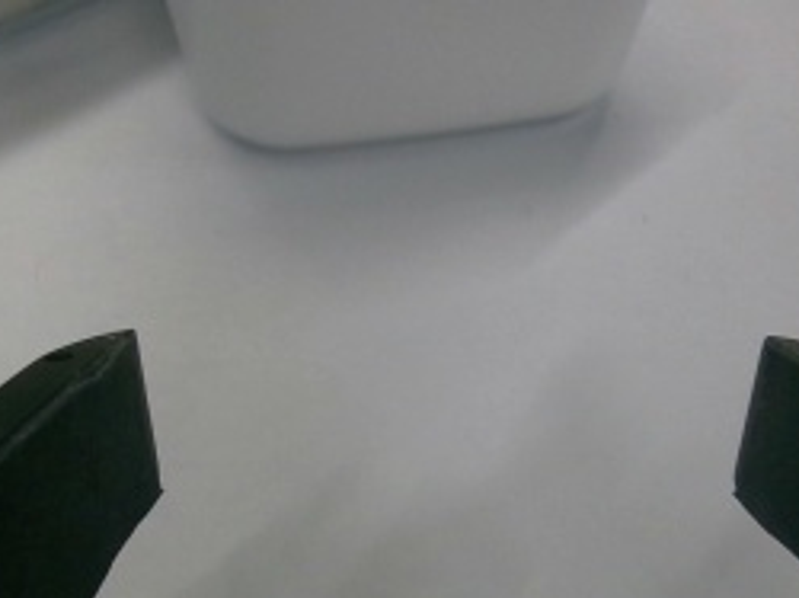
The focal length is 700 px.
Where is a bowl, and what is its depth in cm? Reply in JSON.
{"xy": [404, 65], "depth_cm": 16.9}
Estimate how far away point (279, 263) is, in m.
0.16
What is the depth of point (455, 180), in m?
0.18
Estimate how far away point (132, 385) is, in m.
0.09
